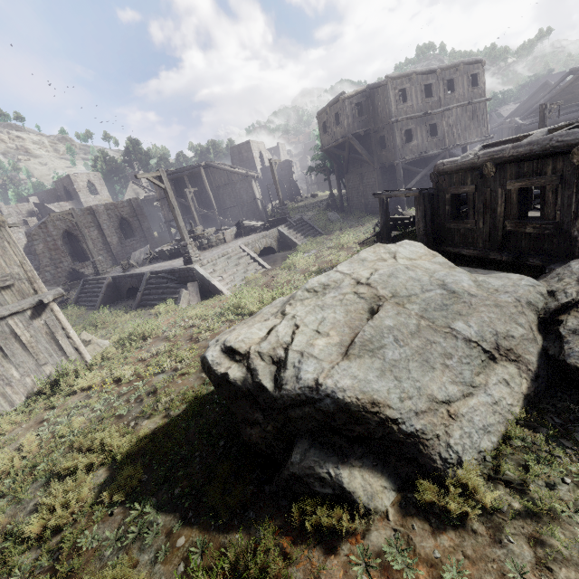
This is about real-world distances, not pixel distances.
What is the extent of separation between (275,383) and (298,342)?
75cm

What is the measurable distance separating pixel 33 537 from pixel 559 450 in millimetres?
7544

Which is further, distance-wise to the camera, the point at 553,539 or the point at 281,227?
the point at 281,227

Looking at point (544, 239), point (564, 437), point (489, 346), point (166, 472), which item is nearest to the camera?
point (564, 437)

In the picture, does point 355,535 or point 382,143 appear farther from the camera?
point 382,143

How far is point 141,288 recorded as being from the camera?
1596 cm

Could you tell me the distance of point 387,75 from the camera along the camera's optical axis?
2050 centimetres

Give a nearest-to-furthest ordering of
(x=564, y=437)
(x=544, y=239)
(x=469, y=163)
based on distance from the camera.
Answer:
(x=564, y=437) → (x=544, y=239) → (x=469, y=163)

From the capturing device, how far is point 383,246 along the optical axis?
6793 millimetres

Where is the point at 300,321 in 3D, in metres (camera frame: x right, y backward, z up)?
(0.19, -4.96, -0.55)

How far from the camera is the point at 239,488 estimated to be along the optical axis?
4.27m

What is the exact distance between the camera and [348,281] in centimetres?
580

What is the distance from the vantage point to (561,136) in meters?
6.91

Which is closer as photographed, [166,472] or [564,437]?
[564,437]

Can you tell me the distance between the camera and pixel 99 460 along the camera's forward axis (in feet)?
18.0

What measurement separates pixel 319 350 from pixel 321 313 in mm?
888

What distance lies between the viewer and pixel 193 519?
4.11 metres

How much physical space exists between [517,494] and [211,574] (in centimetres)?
377

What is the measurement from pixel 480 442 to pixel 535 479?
0.61 metres

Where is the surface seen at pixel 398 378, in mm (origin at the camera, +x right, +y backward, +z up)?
(1533, -4070, -1253)

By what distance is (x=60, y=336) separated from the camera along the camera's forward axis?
952 cm

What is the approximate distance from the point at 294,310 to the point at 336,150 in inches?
980

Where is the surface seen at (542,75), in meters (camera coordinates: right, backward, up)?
(57.81, -66.19, 48.92)
